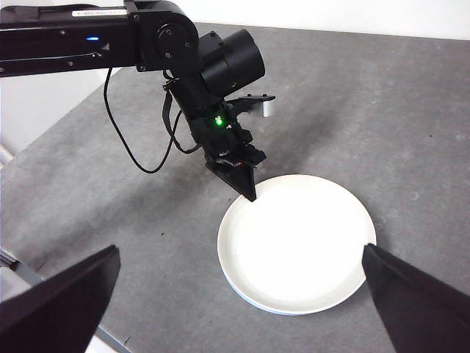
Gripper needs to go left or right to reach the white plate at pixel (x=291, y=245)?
The white plate at pixel (x=291, y=245) is positioned to the gripper's right.
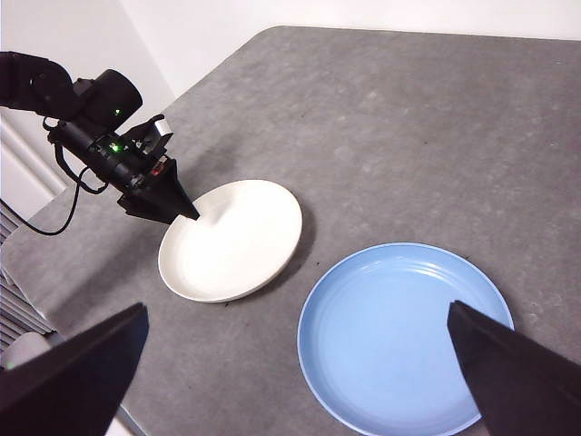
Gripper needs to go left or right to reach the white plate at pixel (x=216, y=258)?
The white plate at pixel (x=216, y=258) is positioned to the gripper's left.
